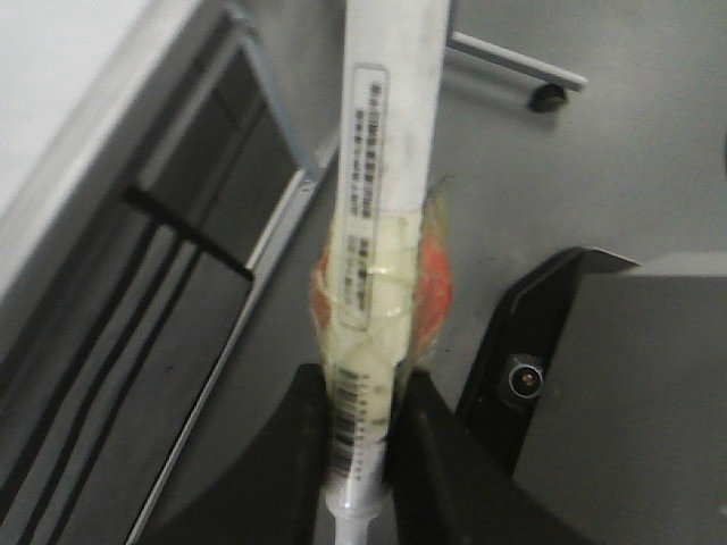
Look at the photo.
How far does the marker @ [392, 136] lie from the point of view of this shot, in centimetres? 8.3 centimetres.
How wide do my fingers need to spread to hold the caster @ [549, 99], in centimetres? 6.8 centimetres.
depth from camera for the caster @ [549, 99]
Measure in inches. 42.5 inches.
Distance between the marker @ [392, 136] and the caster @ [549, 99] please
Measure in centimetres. 109.2 centimetres.
